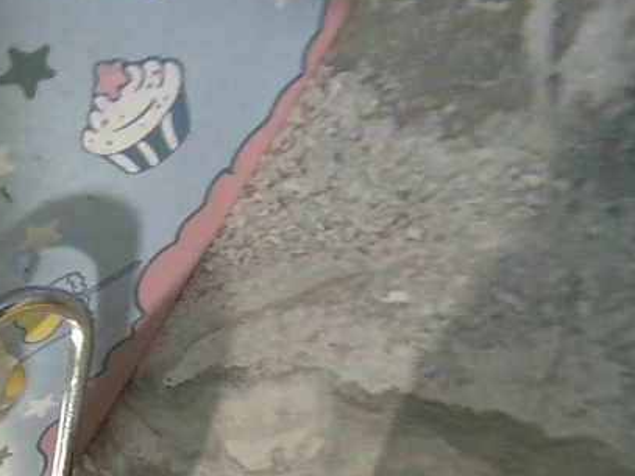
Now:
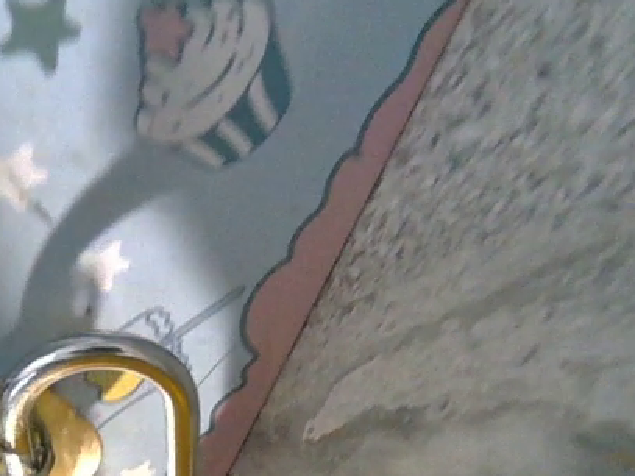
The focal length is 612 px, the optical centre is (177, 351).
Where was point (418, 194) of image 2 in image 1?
[257, 219]
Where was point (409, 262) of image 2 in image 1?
[247, 266]
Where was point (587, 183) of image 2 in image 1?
[353, 234]
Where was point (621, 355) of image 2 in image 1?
[360, 342]
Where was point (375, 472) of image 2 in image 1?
[212, 410]
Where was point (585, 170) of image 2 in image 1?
[353, 226]
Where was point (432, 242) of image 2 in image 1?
[263, 255]
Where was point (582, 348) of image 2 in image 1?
[341, 336]
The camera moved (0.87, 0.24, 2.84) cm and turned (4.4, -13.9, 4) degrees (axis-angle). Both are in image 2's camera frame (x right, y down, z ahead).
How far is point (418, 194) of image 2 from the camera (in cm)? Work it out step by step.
Same point in image 1: (257, 219)
Lens distortion: small
Without the rotation = (257, 219) rotated by (-4.4, 13.9, -4) degrees = (405, 250)
Parallax in y = 250 - 194 = 56 px
Pixels from centre = 250 - 351 = -101 px
Depth = (focal length · move down - pixels from centre · move ahead) / parallax = (612 · 0.24 - (-101) · 2.84) / 56 = (146.88 - (-286.84)) / 56 = 433.72 / 56 = 7.7 cm
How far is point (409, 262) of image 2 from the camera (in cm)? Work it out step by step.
Same point in image 1: (247, 266)
Lens distortion: small
Without the rotation = (247, 266) rotated by (-4.4, 13.9, -4) degrees = (399, 300)
Parallax in y = 300 - 262 = 38 px
Pixels from centre = 300 - 351 = -51 px
Depth = (focal length · move down - pixels from centre · move ahead) / parallax = (612 · 0.24 - (-51) · 2.84) / 38 = (146.88 - (-144.84)) / 38 = 291.72 / 38 = 7.7 cm
